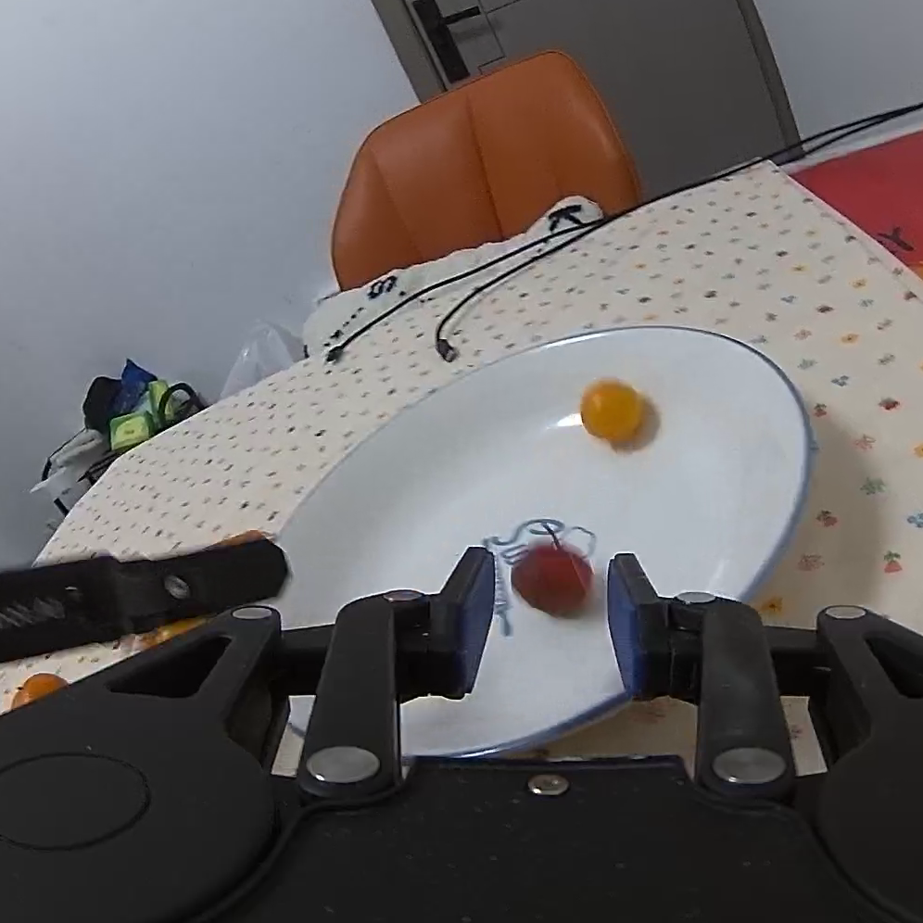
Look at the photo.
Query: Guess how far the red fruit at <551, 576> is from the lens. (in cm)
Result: Roughly 21.1 centimeters from the viewpoint.
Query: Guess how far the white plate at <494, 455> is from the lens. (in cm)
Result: Roughly 30.2 centimeters from the viewpoint.
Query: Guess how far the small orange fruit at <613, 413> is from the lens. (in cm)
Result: Roughly 27.1 centimeters from the viewpoint.
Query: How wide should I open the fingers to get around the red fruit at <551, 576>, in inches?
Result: The red fruit at <551, 576>: about 1.0 inches.
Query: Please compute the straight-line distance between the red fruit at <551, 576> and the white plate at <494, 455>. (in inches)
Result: I'd say 3.9 inches.
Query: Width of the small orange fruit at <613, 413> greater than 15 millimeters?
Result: Yes
